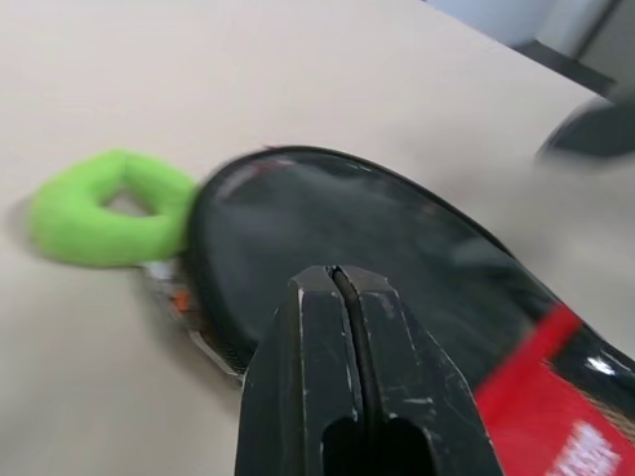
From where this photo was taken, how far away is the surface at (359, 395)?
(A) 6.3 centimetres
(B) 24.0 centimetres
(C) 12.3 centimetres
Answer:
(A)
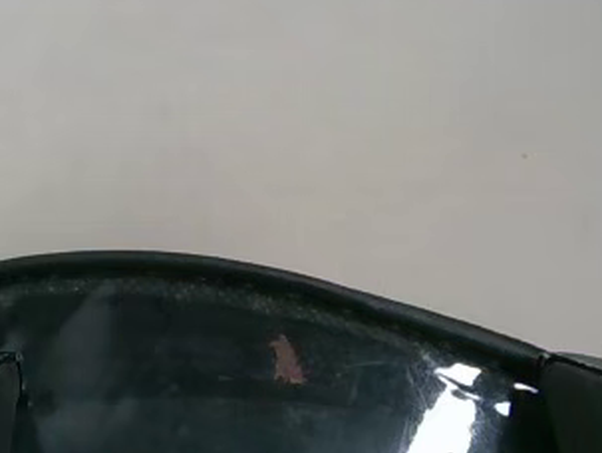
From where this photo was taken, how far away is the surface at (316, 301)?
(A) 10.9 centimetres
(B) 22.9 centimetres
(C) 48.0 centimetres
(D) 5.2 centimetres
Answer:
(A)
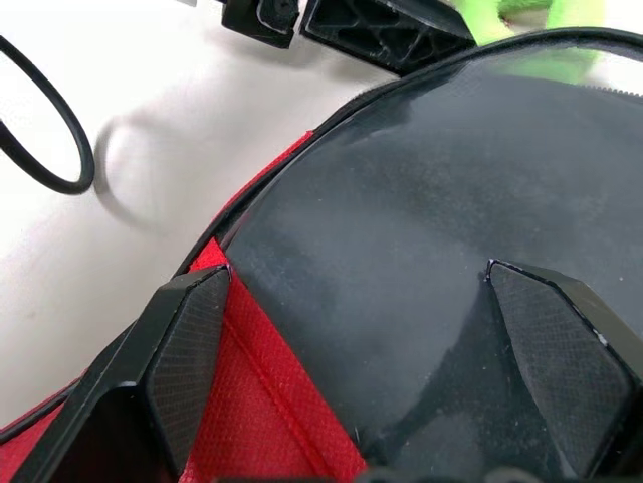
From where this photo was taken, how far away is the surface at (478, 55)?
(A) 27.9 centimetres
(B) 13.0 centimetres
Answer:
(B)
